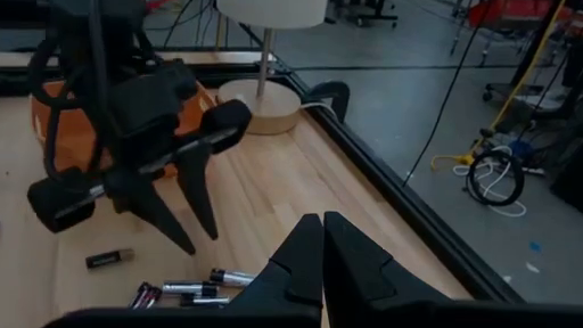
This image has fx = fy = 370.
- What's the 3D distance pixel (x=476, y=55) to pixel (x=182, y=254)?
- approximately 4.32 meters
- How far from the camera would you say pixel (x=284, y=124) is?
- approximately 0.59 meters
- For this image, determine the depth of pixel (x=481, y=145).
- approximately 2.28 meters
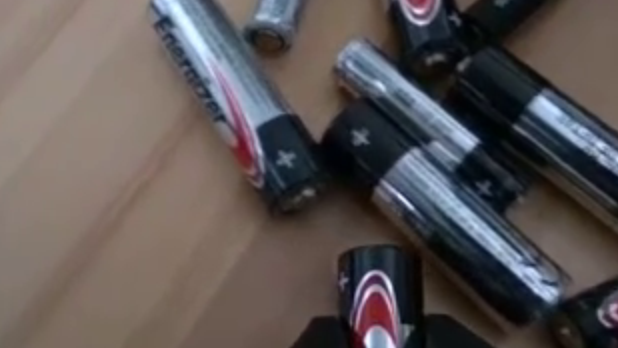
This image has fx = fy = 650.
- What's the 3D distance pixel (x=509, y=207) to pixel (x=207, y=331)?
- approximately 0.06 meters
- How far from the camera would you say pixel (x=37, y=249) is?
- approximately 0.11 meters
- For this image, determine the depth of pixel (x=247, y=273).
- approximately 0.11 meters
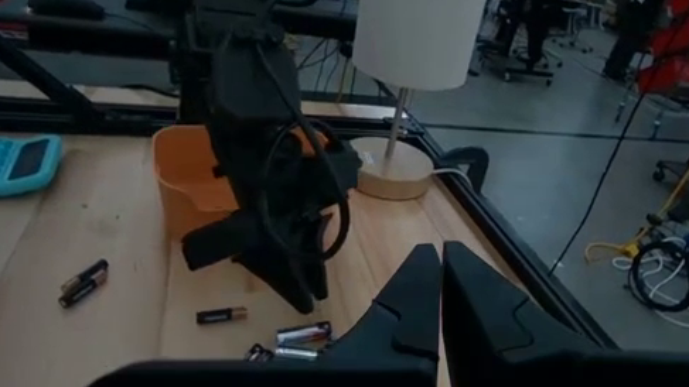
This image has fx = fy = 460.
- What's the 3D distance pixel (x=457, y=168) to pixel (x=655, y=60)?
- approximately 3.55 meters
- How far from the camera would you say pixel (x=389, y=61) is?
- approximately 0.55 meters
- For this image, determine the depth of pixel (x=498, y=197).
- approximately 2.47 meters
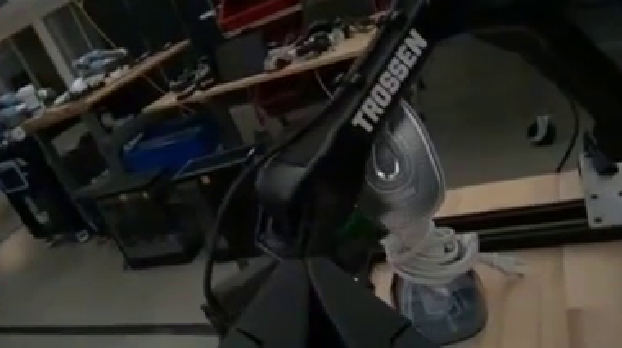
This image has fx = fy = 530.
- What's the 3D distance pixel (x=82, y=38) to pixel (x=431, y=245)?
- approximately 4.84 meters
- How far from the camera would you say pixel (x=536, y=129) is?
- approximately 2.68 meters
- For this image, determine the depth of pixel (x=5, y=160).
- approximately 3.88 meters
